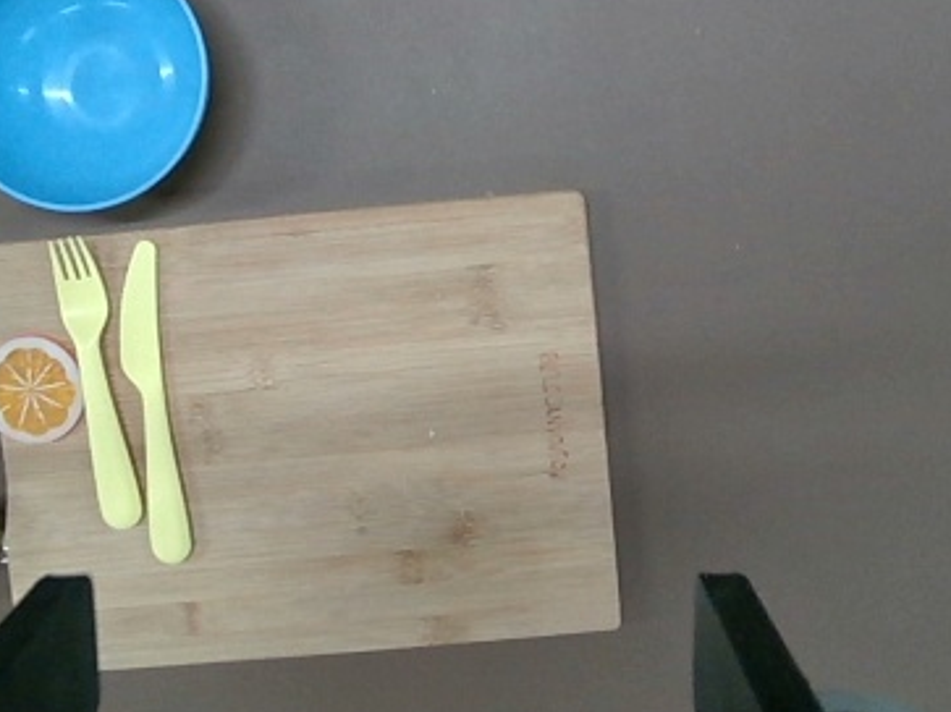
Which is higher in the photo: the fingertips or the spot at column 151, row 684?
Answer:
the fingertips
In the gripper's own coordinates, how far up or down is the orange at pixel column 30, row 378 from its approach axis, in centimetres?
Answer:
5.9 centimeters down
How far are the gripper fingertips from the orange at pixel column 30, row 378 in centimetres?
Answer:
43.5 centimeters
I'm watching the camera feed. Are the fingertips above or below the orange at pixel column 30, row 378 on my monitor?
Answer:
below
